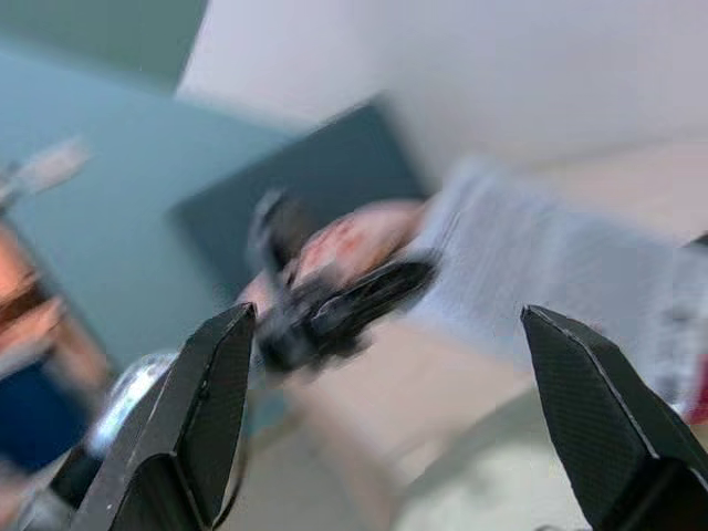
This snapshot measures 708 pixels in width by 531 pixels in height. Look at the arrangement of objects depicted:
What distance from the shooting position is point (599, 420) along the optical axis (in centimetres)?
7.9

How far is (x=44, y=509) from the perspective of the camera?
27.2 cm

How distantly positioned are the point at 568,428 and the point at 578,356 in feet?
0.05

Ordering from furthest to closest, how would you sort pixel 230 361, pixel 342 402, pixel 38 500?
pixel 342 402 > pixel 38 500 > pixel 230 361

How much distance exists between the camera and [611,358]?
83mm

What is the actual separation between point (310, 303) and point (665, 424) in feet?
0.71

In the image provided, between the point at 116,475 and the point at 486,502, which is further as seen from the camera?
the point at 486,502

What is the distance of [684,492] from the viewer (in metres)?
0.07

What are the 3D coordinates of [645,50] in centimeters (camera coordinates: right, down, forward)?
(53.1, -38.5, 82.2)

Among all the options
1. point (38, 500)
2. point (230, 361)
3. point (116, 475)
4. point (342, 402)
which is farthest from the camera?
point (342, 402)

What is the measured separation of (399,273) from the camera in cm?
24.8

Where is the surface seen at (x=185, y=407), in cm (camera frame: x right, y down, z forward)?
(-2.8, 2.4, 7.2)

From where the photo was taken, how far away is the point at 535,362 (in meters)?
0.11

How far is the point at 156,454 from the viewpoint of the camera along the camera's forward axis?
0.213ft

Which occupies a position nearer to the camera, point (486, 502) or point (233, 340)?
point (233, 340)

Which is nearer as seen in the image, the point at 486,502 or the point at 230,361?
the point at 230,361

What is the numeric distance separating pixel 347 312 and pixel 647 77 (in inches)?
34.53

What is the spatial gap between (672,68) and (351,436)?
2.891 ft

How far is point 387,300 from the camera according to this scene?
256mm

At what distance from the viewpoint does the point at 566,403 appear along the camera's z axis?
9.2 centimetres

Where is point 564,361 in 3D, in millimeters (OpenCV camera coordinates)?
(43, 21, 93)
